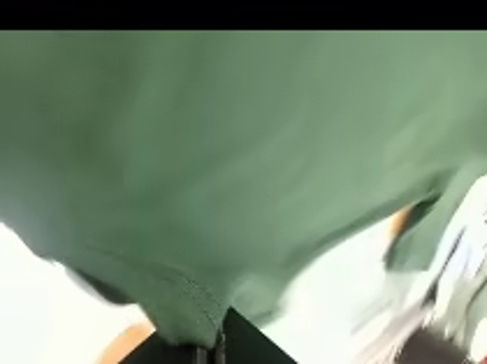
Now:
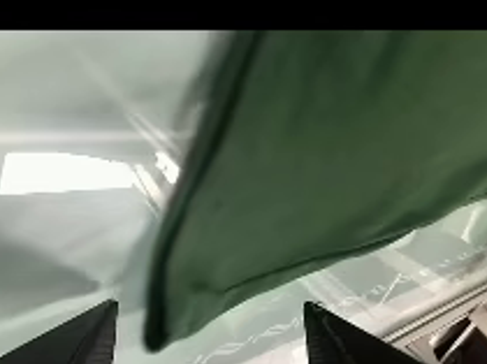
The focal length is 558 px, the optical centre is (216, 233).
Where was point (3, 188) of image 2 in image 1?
out of view
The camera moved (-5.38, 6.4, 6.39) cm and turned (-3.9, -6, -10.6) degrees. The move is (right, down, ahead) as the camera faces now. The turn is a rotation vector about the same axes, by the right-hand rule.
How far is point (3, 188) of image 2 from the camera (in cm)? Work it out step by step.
Match in image 1: out of view, so can't triangulate
Depth ≈ 12.5 cm
